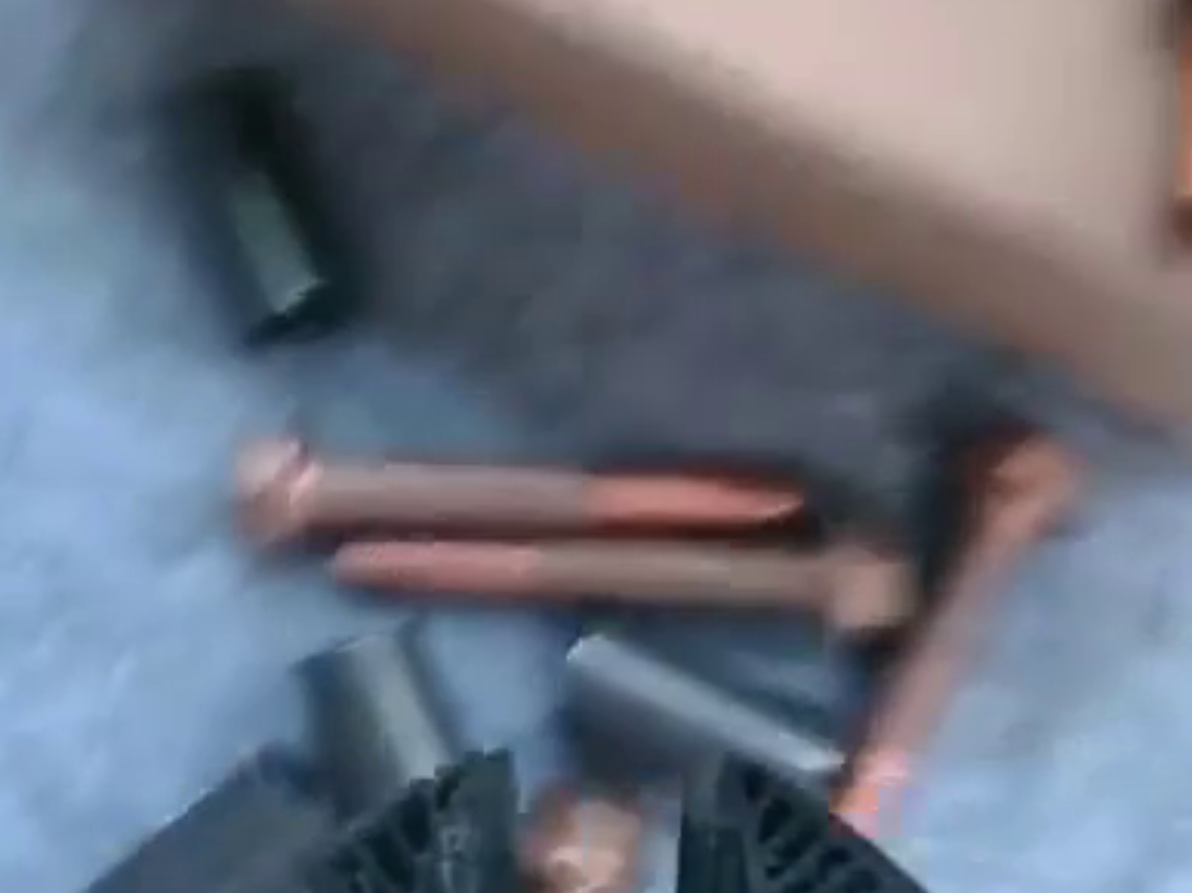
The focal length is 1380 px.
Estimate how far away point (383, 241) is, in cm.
21.0
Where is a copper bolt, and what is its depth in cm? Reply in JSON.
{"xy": [1027, 481], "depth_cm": 18.3}
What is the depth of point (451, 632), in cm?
20.1
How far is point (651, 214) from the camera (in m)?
0.206
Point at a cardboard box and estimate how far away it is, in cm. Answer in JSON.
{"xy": [870, 26], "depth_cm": 19.8}
